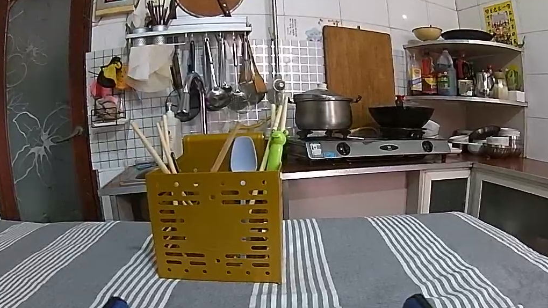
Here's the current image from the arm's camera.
0.5 feet: is the pot seen at 321,110 wider than that?
Yes.
